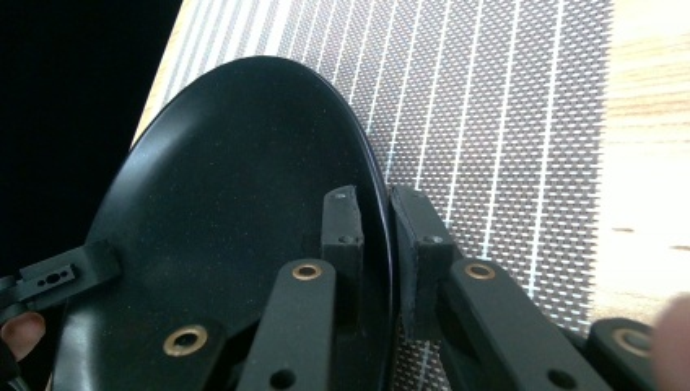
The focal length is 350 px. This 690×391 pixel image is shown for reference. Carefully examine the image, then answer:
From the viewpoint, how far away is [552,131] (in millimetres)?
98

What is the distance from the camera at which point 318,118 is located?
126 mm

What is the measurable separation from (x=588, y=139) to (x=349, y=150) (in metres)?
0.06

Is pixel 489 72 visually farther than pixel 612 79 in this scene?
Yes

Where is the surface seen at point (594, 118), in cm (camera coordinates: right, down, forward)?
(6.6, -2.1, 9.3)

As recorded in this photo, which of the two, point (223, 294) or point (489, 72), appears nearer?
point (489, 72)

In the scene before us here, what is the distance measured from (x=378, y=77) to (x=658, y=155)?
0.09 metres

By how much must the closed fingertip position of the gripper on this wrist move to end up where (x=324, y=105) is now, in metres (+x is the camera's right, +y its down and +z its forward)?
(-0.015, -0.039, 0.005)

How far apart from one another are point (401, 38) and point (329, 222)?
9.7 cm

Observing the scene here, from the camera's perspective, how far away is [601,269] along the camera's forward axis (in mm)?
83

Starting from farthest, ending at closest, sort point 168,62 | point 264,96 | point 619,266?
point 168,62 > point 264,96 > point 619,266

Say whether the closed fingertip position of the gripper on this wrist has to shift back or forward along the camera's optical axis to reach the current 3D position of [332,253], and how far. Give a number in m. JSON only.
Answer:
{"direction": "back", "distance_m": 0.039}

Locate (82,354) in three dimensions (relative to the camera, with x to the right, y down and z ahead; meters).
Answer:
(-0.138, 0.084, 0.186)

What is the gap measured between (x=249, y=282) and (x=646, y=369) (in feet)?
0.43

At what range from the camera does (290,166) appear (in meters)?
0.15

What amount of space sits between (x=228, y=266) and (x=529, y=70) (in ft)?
0.47

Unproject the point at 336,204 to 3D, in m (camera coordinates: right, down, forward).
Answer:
(-0.002, 0.002, 0.088)

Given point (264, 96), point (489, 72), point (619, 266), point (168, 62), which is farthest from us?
point (168, 62)

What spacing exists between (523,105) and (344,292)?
0.255 ft

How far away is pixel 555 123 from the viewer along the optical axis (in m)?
0.10

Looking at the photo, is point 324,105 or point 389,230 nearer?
point 389,230

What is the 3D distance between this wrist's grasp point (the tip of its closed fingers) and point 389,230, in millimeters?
26

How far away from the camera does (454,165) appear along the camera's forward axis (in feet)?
0.37

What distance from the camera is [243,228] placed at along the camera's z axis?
0.17 meters

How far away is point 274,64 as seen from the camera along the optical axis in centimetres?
14.1

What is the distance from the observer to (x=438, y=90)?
12.5 centimetres

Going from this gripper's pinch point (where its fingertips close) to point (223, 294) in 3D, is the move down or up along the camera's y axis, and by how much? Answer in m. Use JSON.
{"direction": "down", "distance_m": 0.037}
